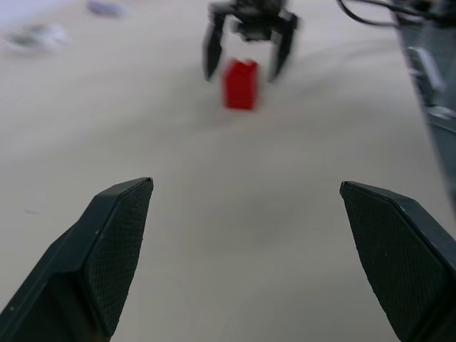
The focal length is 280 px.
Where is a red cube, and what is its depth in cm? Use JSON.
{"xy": [241, 83], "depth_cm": 27.4}
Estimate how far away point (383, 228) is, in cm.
7.6
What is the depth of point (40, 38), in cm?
51.1
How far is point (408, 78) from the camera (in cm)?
32.4
